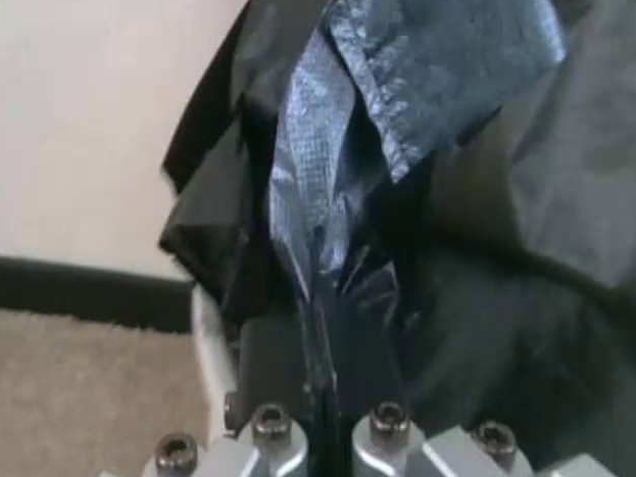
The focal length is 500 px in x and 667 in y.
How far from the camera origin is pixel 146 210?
1.672ft

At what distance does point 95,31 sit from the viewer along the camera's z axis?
1.395 feet

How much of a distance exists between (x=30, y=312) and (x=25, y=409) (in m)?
0.10

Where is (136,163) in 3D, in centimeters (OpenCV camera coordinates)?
(-18.3, -5.6, 48.5)

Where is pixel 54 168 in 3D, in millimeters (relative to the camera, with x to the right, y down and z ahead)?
(-263, -53, 473)

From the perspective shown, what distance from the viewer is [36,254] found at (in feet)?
1.66

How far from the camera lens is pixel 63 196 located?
1.599ft

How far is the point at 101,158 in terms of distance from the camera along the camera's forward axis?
477mm

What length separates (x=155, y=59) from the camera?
44.5 cm

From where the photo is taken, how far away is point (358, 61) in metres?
0.14

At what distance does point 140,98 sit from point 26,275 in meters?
0.20

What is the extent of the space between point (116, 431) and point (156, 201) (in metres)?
0.18

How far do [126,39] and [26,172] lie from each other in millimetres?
150

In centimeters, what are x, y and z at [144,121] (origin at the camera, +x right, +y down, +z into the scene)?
(-16.8, -8.5, 46.8)

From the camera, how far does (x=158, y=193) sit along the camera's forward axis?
1.653 ft

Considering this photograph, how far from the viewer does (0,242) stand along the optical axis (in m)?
0.49

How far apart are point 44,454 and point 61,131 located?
23.0 centimetres
